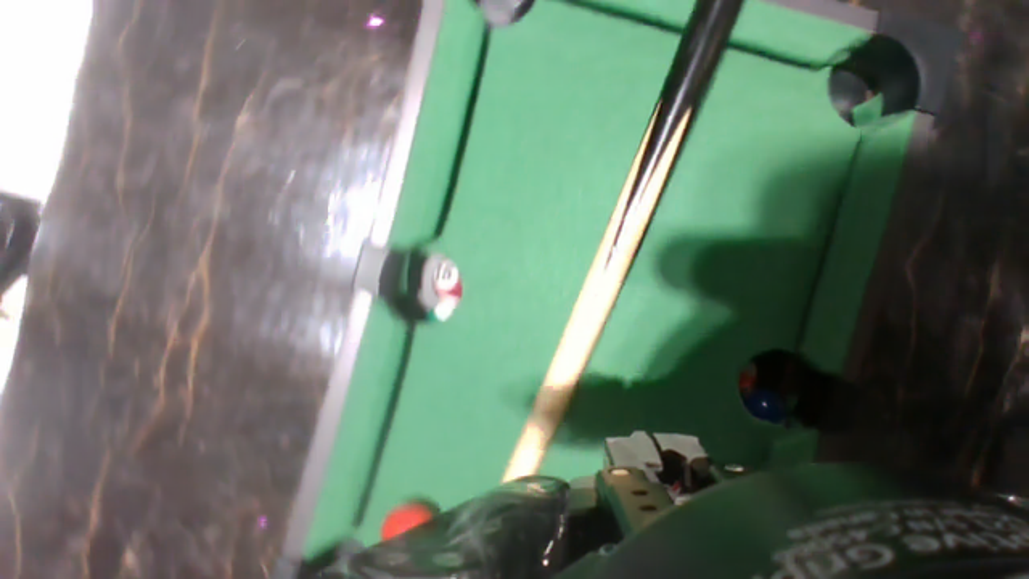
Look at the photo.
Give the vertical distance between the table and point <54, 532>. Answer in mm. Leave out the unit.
0
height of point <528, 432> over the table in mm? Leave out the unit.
60
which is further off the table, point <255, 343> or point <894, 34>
point <894, 34>
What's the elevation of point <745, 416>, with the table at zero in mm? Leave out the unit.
54
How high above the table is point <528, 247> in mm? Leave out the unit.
56
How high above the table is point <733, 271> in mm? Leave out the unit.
54
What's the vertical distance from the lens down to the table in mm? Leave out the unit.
399
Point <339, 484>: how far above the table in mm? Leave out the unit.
72
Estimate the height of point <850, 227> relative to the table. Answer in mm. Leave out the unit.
68
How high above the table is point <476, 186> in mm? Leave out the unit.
56
